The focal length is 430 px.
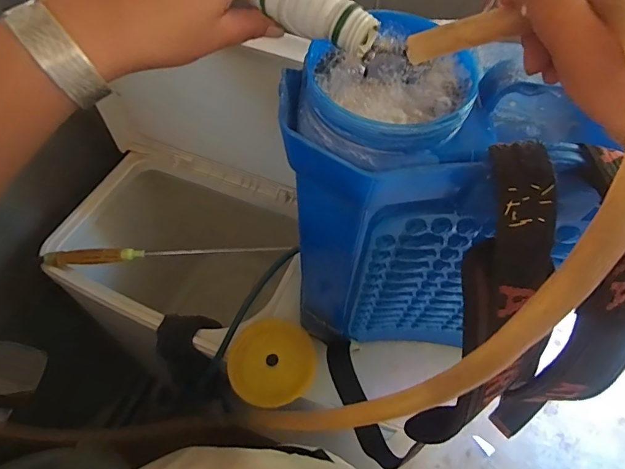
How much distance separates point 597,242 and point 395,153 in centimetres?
13.9

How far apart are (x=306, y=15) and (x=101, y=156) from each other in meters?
0.734

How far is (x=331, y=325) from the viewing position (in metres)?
0.599

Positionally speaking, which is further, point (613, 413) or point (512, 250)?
point (613, 413)

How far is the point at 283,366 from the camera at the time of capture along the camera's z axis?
636mm

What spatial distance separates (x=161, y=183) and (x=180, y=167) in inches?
4.38

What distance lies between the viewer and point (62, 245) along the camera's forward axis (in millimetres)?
822

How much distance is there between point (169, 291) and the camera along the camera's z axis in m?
1.317

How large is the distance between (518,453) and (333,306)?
1157 mm

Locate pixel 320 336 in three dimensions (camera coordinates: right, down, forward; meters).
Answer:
(0.012, 0.148, 0.618)

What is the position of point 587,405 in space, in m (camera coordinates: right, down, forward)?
(0.923, 0.573, 1.377)

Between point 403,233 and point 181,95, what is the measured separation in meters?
0.738

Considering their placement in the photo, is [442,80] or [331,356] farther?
[331,356]

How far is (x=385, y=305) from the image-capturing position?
501 mm

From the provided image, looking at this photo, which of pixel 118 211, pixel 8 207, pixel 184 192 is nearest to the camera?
pixel 8 207

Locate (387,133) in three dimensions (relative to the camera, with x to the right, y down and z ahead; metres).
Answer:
(0.050, -0.066, 0.276)

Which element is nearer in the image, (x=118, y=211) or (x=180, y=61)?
(x=180, y=61)

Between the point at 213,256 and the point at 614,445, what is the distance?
1.458 m

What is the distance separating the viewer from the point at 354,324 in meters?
0.562

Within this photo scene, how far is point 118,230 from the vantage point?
91.0cm

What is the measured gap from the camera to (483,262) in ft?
0.884

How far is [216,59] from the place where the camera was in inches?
36.49

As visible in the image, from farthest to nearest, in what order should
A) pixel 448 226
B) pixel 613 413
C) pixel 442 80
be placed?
pixel 613 413 > pixel 448 226 > pixel 442 80
